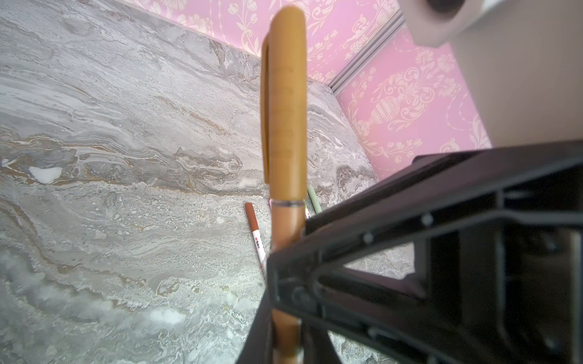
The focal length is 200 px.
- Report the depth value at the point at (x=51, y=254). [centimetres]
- Around 18.1 cm.
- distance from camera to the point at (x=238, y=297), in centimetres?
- Around 25.9 cm.
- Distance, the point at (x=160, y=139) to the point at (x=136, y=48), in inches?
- Around 6.6 in.
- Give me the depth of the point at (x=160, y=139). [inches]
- Around 11.4 in.
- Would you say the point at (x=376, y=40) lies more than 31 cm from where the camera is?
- Yep.
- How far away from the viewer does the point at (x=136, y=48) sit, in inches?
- Around 13.2 in.
